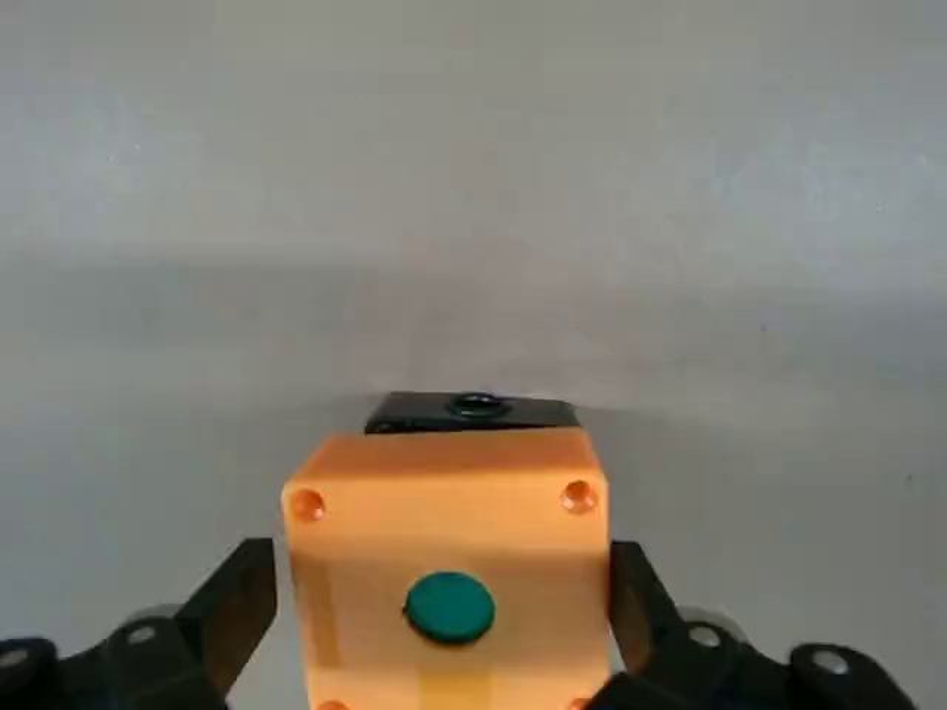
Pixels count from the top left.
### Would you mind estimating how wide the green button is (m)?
Looks like 0.022 m.

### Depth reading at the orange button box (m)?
Maybe 0.132 m.

